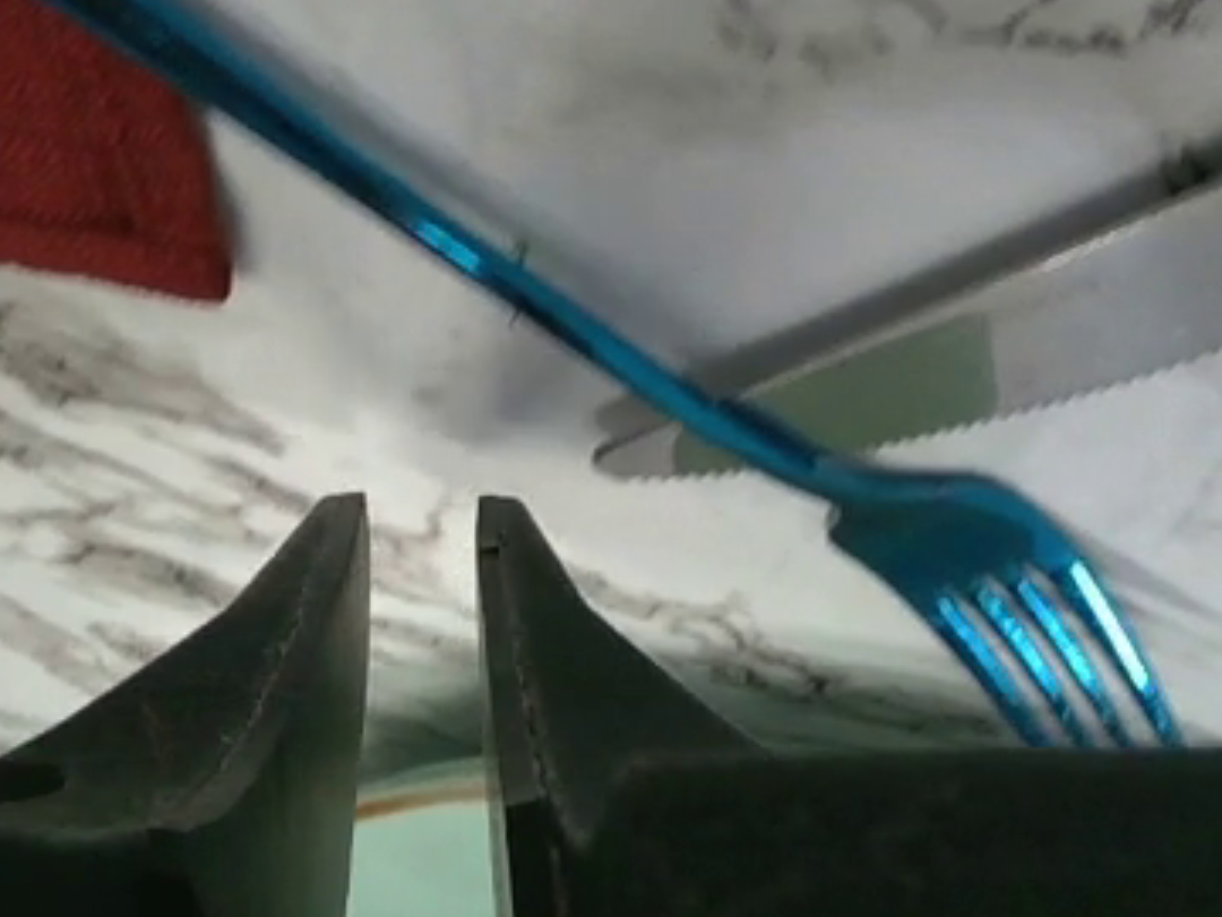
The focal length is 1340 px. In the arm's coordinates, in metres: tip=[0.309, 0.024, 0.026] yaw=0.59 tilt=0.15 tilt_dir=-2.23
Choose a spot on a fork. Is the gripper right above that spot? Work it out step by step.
Fork: at (982, 562)
Spot straight below the gripper: (439, 415)
Offset right in the picture ≈ 0.066 m
Offset up in the picture ≈ -0.013 m
Picture right, in the arm's axes = (cos(yaw), sin(yaw)) = (cos(0.59), sin(0.59)) = (0.831, 0.556)
Picture up, in the arm's axes = (-sin(yaw), cos(yaw)) = (-0.556, 0.831)
Move = offset right * picture right + offset up * picture up = 0.066 * (0.831, 0.556) + (-0.013) * (-0.556, 0.831) = (0.062, 0.026) m
Goal = tip + move = (0.309, 0.024) + (0.062, 0.026) = (0.371, 0.050) m
Length of the move = sqrt(0.062^2 + 0.026^2) = 0.067 m
Lined up (within 0.02 m)? 0.067 >= 0.02, so no
